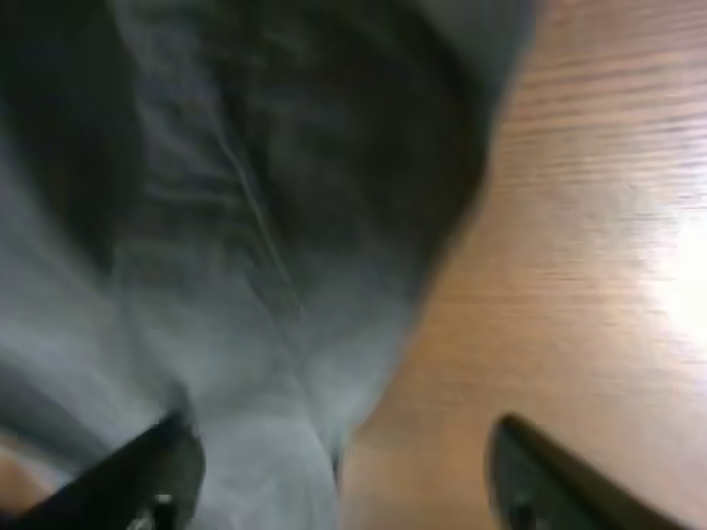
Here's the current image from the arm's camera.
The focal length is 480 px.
Q1. Am I, at my fingertips, closer than 4 centimetres to the grey cloth seen at <245, 265>? True or false?
A1. False.

